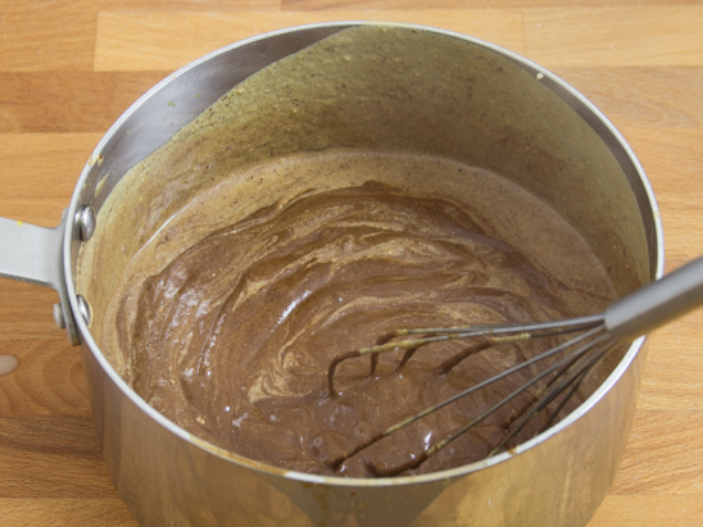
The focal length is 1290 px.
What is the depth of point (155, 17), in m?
0.485
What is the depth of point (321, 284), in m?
0.433
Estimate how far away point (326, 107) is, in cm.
45.2
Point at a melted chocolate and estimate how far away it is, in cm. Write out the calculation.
Pixel: (343, 300)
Endpoints: (118, 355), (595, 258)
Size in pixels = √((595 − 118)² + (355 − 258)²) = 487 px
Real size ≈ 16.2 cm
Depth = focal length × real size / size in pixels = 1290 × 16.2 / 487 = 42.9 cm
